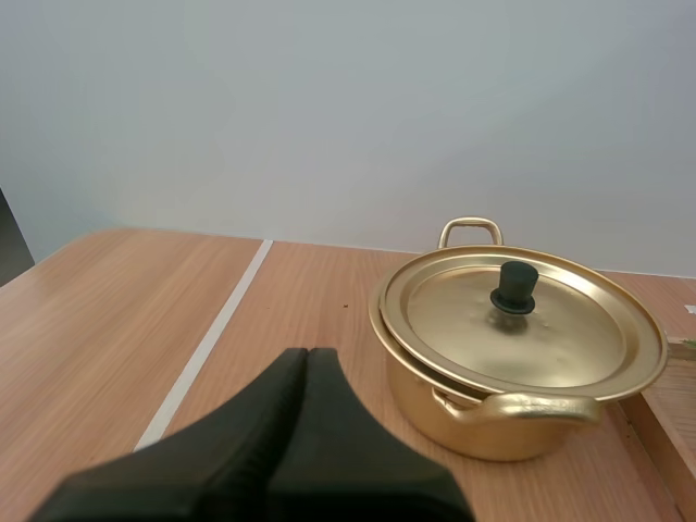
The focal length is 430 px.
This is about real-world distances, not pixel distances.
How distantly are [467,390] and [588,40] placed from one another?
0.331m

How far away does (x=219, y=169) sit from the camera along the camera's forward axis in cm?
46.7

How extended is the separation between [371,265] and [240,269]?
0.459 ft

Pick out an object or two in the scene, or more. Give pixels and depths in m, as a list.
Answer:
- lid [549,348]: 0.242 m
- gold pot [479,418]: 0.205 m

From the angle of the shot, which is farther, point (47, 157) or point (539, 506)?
point (47, 157)

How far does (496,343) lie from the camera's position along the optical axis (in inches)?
9.61

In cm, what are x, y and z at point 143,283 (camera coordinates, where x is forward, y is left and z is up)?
(41.3, 20.9, -2.3)

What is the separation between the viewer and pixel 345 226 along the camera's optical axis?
1.606 ft

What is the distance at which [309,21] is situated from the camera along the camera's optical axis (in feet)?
1.245

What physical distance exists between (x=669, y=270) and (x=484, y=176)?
24.5 cm

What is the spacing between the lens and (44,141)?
47.3 cm

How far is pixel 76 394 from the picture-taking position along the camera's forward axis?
0.951 ft

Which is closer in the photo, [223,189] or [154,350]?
[154,350]

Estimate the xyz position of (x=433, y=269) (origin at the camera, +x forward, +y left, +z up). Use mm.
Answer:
(324, -59, -7)

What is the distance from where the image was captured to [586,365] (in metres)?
0.230

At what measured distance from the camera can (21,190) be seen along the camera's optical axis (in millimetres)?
512

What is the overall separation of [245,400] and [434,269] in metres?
0.255

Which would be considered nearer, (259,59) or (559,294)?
(559,294)
